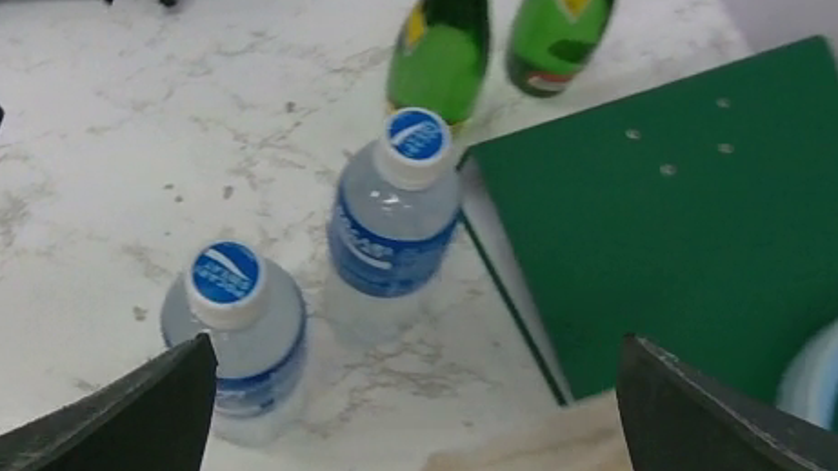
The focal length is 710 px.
Someone says the Pocari Sweat bottle at [397, 204] is farther from the camera than the green-capped bottle at [562, 19]. Are they right?
no

If this photo were flipped top-to-bottom, on which side would the green-capped bottle at [562, 19] appear, right or left?
right

Tap the green-capped bottle at [562, 19] on its left side, camera view. Does the green-capped bottle at [562, 19] end up farther or closer, relative to the Pocari Sweat bottle at [397, 204]?
farther

In a y-up frame laid over the photo, is the y component of the offset vector from the Pocari Sweat bottle at [397, 204] toward the green-capped bottle at [562, 19] negative or positive?
positive

Would a camera move just long enough to touch the green-capped bottle at [562, 19] be too short to touch the Pocari Sweat bottle at [397, 204]?
no

Sweeping your gaze up the frame from its lower edge, which would you notice first, the green-capped bottle at [562, 19] or the Pocari Sweat bottle at [397, 204]?
the Pocari Sweat bottle

